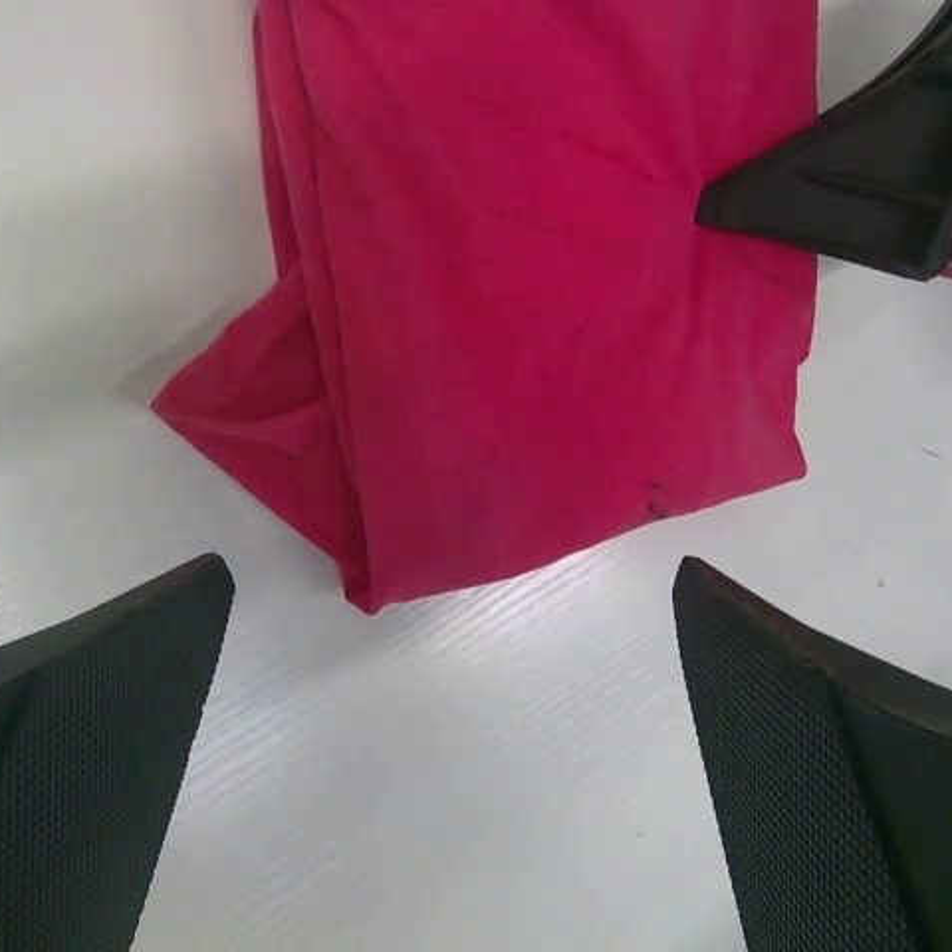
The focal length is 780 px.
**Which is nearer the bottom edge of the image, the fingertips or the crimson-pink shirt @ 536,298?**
the fingertips

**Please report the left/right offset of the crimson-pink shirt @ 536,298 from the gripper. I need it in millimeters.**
right: 23 millimeters

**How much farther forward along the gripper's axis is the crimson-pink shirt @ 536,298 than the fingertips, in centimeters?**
~12.0 centimeters

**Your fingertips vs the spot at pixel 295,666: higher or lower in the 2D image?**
higher

